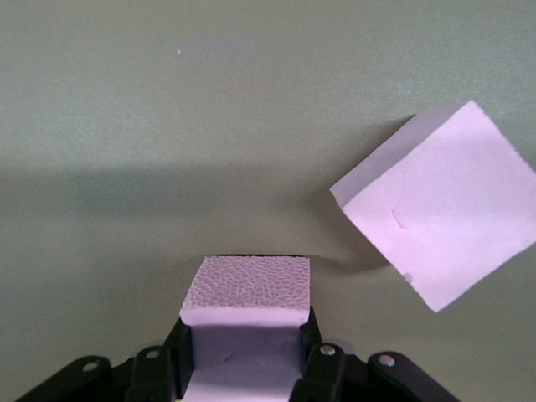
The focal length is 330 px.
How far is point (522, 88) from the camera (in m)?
0.166
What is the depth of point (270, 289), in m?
0.151
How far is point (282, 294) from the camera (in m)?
0.146
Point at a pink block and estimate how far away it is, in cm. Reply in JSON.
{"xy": [441, 198], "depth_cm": 12.3}
